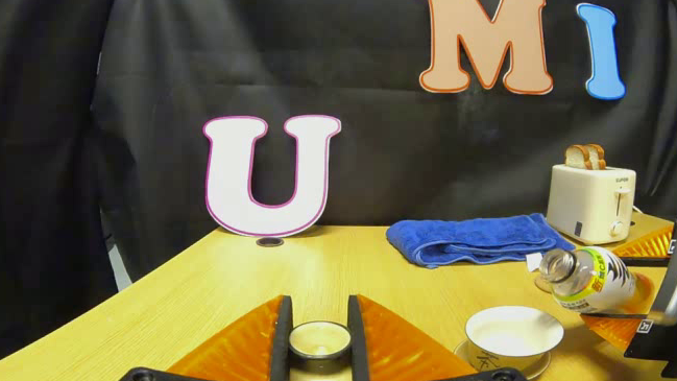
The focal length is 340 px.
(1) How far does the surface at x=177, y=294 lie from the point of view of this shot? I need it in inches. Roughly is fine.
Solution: 15 inches
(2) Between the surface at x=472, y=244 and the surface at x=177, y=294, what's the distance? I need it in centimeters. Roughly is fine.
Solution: 47 centimeters
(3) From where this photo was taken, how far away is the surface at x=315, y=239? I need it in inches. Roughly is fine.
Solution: 27 inches
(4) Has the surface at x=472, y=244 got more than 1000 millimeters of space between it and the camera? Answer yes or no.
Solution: no
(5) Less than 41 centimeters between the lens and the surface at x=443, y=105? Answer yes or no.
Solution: no
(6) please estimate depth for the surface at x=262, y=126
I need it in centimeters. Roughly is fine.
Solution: 74 centimeters
